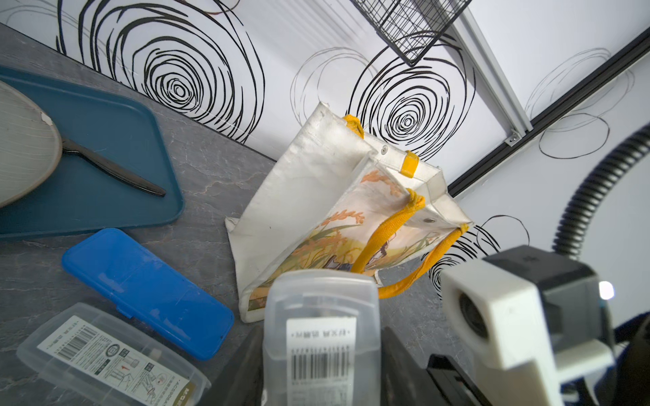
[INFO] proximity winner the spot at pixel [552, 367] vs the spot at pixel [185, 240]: spot at pixel [552, 367]
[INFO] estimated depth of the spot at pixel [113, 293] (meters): 0.205
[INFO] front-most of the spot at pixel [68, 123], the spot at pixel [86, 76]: spot at pixel [68, 123]
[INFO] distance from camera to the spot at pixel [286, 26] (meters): 0.404
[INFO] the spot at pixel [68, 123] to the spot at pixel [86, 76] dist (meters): 0.115
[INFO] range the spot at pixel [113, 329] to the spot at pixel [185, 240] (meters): 0.113
